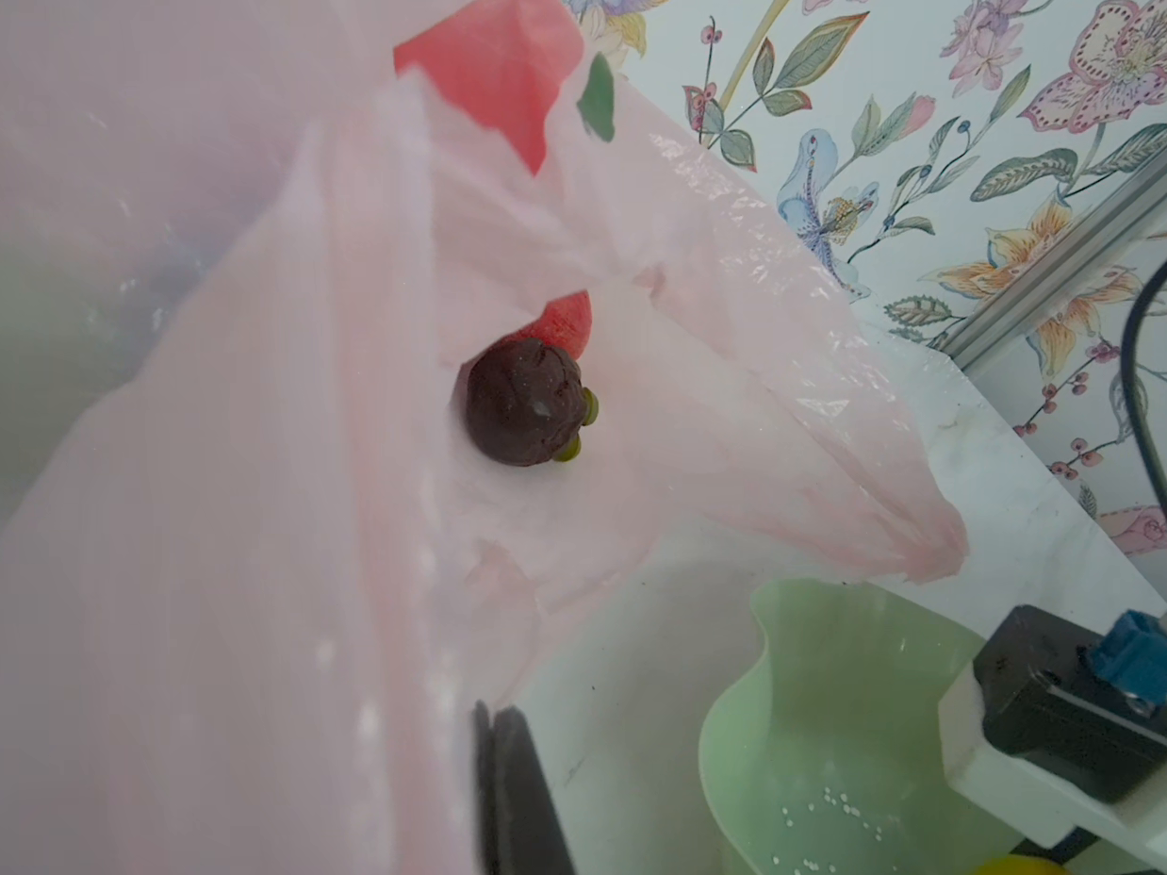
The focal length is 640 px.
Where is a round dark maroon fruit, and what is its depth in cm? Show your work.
Pixel: (523, 403)
Edges: (466, 402), (588, 402)
Size in pixels = 588 − 466 = 122 px
Actual size ≈ 5.8 cm
Distance from the camera = focal length × actual size ÷ size in pixels = 640 × 5.8 ÷ 122 = 30.4 cm
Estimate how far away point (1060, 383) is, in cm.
73.5
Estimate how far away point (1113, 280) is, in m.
0.708
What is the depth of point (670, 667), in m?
0.276
